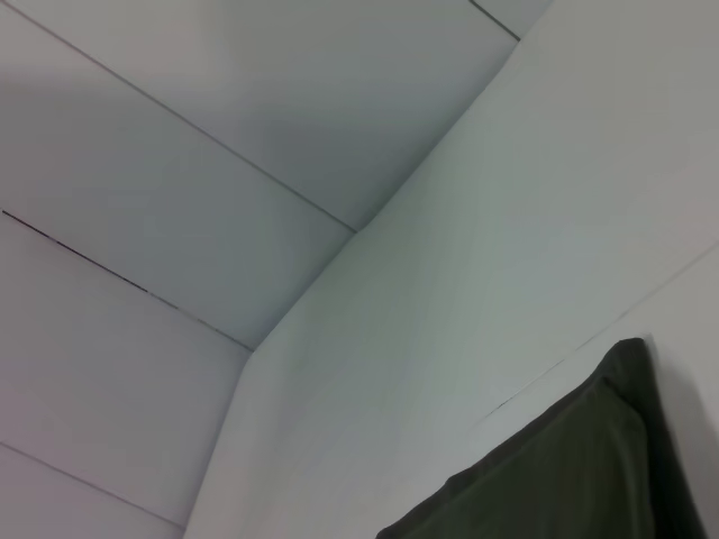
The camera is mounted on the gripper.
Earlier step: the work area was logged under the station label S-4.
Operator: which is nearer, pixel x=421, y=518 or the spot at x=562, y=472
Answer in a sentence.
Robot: Of pixel x=421, y=518 and the spot at x=562, y=472, the one in front from the camera's view is the spot at x=562, y=472.
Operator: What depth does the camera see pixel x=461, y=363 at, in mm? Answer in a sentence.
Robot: In camera coordinates, pixel x=461, y=363 has a depth of 571 mm.
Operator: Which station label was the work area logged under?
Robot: S-4
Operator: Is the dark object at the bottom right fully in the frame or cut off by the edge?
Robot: Cut off by the edge
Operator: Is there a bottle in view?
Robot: No, there is no bottle in view.
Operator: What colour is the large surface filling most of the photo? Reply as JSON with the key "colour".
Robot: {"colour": "pale grey"}
